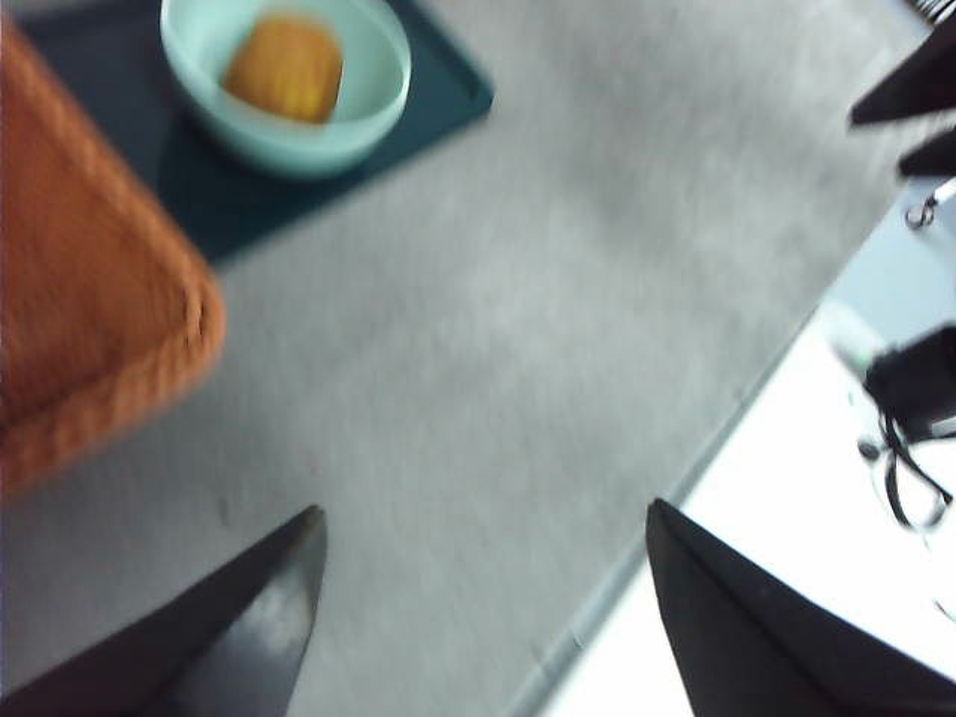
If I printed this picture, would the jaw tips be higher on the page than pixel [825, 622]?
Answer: Yes.
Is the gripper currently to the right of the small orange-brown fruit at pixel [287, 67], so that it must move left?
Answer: Yes.
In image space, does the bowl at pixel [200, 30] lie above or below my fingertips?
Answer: Above.
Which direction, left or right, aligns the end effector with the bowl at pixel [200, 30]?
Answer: Left.
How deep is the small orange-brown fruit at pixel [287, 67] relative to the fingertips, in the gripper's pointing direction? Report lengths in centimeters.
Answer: 27.5 cm.
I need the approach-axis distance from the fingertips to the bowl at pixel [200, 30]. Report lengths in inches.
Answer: 11.6 in.
